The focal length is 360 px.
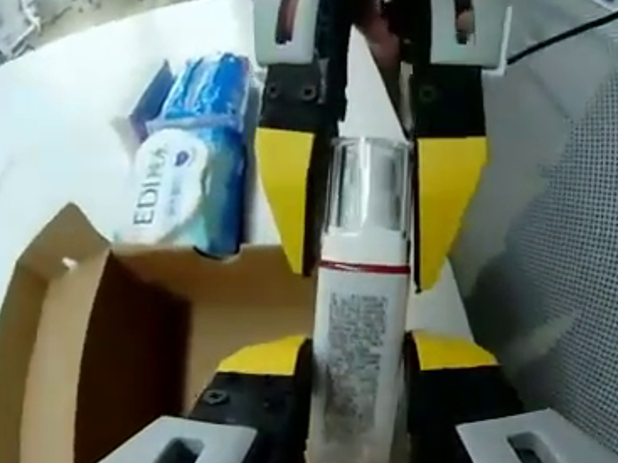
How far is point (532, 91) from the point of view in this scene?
0.20 m

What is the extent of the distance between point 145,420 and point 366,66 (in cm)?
46.2

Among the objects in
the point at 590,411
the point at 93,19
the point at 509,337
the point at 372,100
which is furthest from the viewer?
the point at 93,19

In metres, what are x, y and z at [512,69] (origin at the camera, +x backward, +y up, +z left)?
(-0.212, 0.117, -0.150)

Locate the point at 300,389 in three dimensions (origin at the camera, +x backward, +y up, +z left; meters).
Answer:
(-0.091, -0.044, 0.003)

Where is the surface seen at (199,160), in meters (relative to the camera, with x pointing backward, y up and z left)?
(-0.263, 0.052, 0.085)

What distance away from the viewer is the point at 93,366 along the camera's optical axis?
166 mm

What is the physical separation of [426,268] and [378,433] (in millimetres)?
61

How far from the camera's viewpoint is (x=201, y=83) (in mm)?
337

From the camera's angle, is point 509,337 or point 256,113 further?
point 256,113

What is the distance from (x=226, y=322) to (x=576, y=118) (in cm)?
27.9

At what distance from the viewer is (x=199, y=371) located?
23.9 cm

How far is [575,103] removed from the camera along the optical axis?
16.5 centimetres

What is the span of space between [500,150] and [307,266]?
0.19 meters

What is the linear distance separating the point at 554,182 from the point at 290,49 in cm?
18.5

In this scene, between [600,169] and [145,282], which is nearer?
[600,169]

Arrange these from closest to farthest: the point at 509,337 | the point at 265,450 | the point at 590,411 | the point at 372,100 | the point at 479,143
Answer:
the point at 265,450, the point at 479,143, the point at 590,411, the point at 509,337, the point at 372,100

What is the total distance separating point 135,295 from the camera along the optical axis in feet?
0.71

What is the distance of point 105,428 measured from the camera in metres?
0.16

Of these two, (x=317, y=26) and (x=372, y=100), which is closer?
(x=317, y=26)

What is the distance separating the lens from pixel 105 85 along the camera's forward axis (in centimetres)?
47.6

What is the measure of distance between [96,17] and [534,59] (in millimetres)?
4106

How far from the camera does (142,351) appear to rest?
21.5cm
